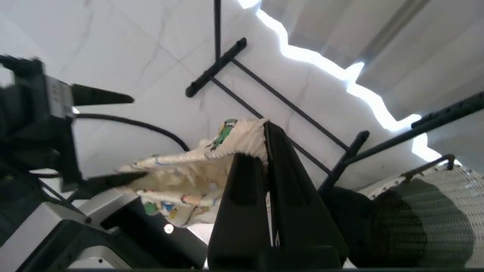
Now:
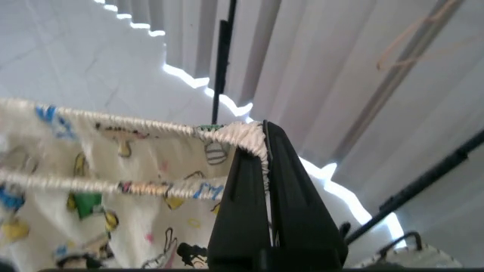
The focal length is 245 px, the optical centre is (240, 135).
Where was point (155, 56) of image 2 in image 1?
out of view
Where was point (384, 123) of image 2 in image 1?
[441, 11]
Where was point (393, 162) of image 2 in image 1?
[438, 62]
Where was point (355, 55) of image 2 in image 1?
out of view
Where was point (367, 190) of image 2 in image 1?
[396, 94]
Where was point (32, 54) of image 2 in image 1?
out of view
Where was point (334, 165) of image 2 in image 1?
[361, 64]
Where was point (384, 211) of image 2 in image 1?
[418, 130]
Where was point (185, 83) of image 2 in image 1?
out of view
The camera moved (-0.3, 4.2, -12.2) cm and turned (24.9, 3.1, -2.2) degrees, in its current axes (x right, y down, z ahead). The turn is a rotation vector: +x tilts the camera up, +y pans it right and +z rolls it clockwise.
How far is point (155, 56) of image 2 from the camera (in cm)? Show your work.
Same point in image 1: out of view, so can't triangulate
Estimated depth ≈ 177.6 cm
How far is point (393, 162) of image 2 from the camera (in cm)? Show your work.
Same point in image 1: (438, 62)
Lens distortion: small
Corrected for the turn = (438, 62) rotated by (-24.9, -3.1, 2.2) degrees = (413, 178)
Parallax in x = 413 - 393 = 20 px
Pixels from centre = 413 - 240 = 173 px
Depth = (focal length × move right - pixels from centre × move ahead) / parallax = (245 × (-0.3) - 173 × (-12.2)) / 20 = (-73.5 - (-2110.6)) / 20 = 2037.1 / 20 = 101.9 cm
